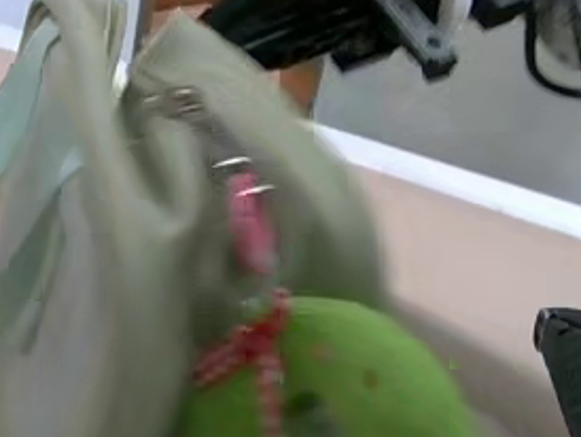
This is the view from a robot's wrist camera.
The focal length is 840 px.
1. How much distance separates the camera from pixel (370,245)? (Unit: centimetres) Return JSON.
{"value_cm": 19}
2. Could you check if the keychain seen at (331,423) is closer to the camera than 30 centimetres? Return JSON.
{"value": true}
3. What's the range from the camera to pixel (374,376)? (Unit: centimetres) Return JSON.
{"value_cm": 17}
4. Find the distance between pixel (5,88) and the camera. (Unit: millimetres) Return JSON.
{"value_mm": 256}
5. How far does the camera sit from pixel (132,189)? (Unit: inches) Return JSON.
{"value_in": 6}
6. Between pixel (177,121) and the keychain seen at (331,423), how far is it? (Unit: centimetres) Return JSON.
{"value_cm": 7}
